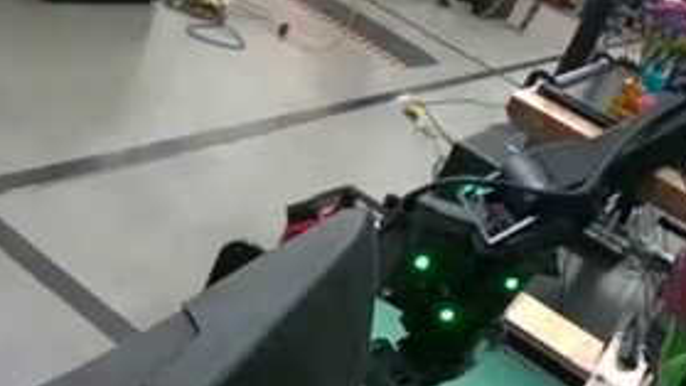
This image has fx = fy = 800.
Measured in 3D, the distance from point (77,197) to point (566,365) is 1.89 m.
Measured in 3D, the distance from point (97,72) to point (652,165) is 2.92 m.
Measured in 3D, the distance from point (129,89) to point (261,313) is 3.27 m.
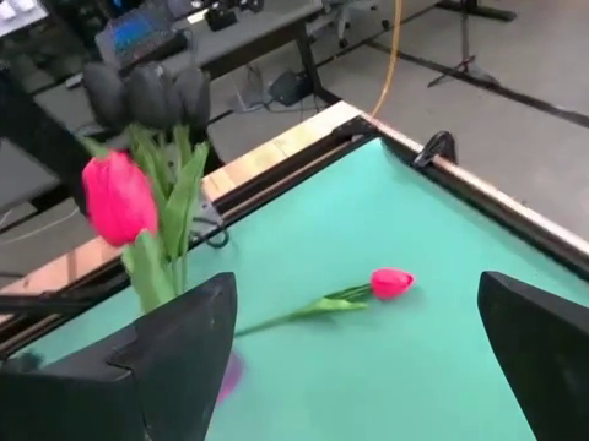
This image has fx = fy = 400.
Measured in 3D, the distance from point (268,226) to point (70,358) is 0.54 m.
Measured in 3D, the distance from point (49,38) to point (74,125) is 2.39 m.
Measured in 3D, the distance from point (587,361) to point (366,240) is 0.46 m.
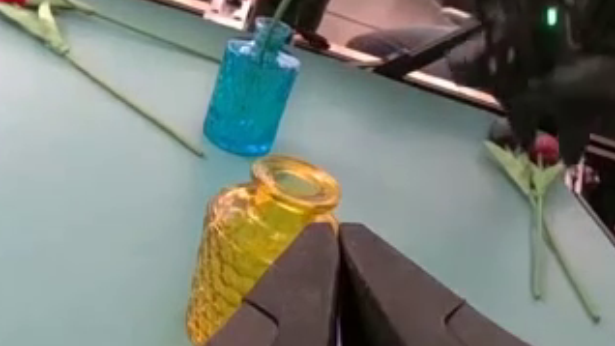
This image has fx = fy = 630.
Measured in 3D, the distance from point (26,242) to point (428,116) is 0.51 m.
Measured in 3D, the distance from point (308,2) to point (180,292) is 0.49 m.
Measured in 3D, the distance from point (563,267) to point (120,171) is 0.37 m.
